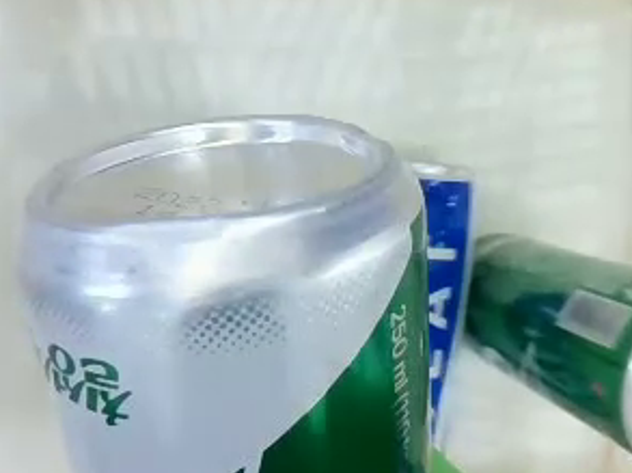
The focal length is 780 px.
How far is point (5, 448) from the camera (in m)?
0.285
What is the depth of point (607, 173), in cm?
32.7
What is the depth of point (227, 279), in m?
0.085
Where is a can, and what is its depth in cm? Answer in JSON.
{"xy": [227, 271], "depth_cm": 8.5}
